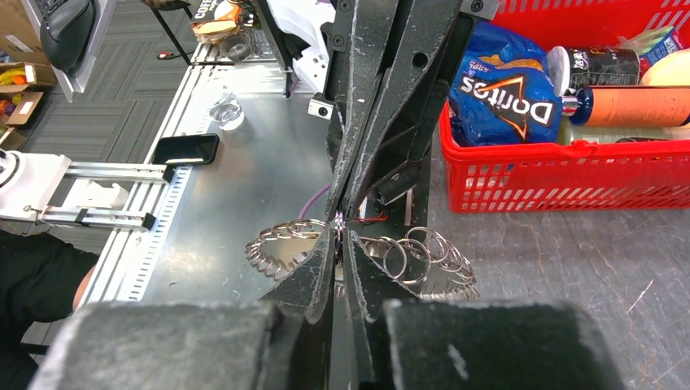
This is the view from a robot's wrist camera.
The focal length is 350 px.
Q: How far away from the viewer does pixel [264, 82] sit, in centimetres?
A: Pixel [264, 82] sits about 83.7 centimetres away.
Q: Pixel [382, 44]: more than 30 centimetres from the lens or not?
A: nope
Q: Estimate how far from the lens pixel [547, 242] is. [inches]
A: That's 22.3 inches.
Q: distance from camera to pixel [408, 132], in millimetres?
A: Approximately 197 millimetres.
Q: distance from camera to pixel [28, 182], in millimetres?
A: Somewhere near 718 millimetres.
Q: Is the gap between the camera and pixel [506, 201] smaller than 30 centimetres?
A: nope
